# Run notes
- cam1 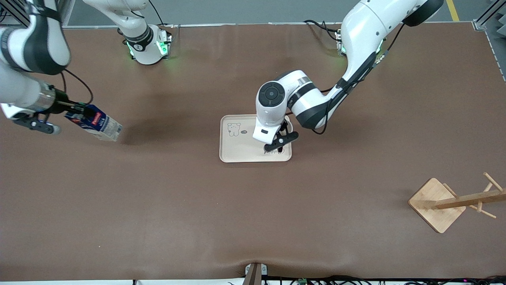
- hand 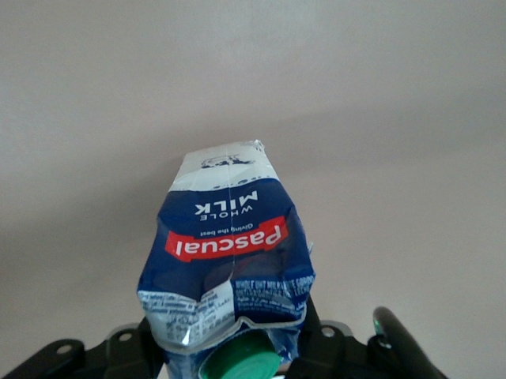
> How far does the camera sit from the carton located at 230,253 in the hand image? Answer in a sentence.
I'd say 123 mm.
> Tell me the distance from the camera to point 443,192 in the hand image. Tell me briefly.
Somewhere near 438 mm.
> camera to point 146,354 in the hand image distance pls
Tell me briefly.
Looks like 110 mm.
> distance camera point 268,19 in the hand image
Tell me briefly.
About 344 mm.
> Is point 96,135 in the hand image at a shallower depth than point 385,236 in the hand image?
yes
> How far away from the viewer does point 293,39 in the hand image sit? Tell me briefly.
353 mm or so.
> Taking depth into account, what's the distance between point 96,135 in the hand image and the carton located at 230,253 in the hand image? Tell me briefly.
About 330 mm, straight-line.
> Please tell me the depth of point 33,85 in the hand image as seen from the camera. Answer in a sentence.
I'd say 353 mm.
